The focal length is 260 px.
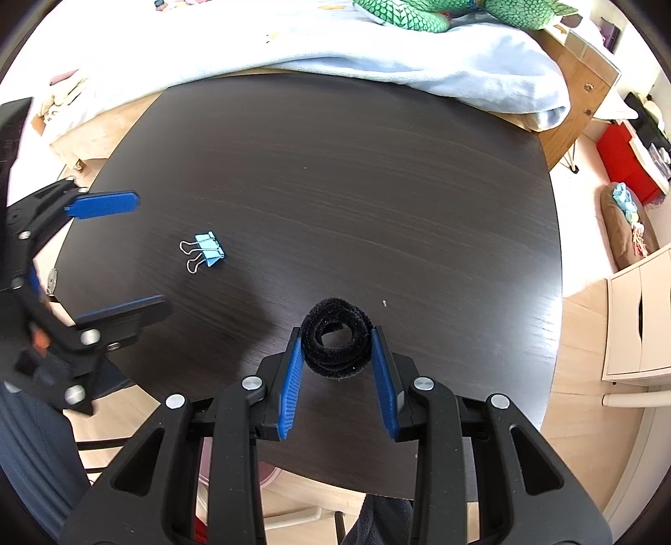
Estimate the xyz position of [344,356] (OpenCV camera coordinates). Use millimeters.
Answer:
(5, 39, 114)

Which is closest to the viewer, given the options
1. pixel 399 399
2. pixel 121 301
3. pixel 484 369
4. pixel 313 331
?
pixel 399 399

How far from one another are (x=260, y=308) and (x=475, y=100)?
0.313 meters

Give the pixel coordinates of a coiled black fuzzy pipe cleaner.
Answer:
(336,337)

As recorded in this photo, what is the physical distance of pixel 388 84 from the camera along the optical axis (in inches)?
9.77

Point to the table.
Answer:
(335, 188)

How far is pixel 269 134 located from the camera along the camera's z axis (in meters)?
0.226

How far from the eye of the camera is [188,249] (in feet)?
0.624

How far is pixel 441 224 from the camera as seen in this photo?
0.602 ft

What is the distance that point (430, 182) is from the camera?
0.196 m

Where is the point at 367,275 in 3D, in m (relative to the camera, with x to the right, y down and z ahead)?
(0.022, 0.003, 0.174)

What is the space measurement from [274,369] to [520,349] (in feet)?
0.564

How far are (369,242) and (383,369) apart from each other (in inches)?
4.32

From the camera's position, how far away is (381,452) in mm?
136

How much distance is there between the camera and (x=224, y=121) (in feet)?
0.793

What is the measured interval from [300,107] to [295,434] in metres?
0.301

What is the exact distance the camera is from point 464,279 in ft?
0.554

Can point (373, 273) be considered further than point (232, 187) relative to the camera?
No

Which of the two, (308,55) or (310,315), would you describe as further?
(308,55)
